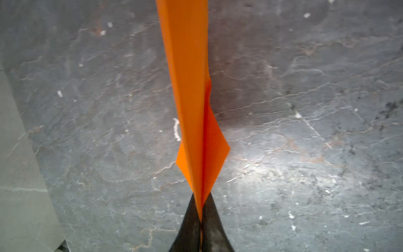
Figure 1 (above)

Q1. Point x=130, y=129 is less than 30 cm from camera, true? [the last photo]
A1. Yes.

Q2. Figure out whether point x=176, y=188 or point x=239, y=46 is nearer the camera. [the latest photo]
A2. Point x=239, y=46.

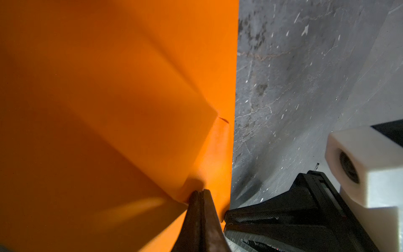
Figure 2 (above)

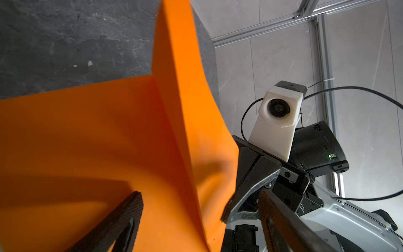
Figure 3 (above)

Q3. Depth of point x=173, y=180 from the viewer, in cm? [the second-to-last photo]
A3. Around 7.5 cm.

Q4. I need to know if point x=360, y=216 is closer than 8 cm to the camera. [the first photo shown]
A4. No.

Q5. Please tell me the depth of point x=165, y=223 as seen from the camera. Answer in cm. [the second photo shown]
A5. Around 8.2 cm.

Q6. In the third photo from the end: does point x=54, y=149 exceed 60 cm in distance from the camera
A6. No.

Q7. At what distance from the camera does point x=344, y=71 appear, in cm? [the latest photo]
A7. Around 58.6 cm.

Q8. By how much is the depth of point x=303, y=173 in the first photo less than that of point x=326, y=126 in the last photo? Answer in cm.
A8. 7.1 cm.

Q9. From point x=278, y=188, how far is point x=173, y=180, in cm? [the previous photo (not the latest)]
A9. Around 25.3 cm.

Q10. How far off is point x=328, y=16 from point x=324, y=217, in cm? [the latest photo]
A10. Around 73.8 cm.

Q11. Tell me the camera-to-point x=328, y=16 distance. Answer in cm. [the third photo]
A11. Around 59.6 cm.

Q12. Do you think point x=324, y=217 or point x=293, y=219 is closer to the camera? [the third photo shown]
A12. Point x=293, y=219.

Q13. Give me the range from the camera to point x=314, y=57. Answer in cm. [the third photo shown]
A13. Around 63.2 cm.

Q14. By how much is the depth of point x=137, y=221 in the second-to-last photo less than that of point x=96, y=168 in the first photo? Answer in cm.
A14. 15.9 cm.

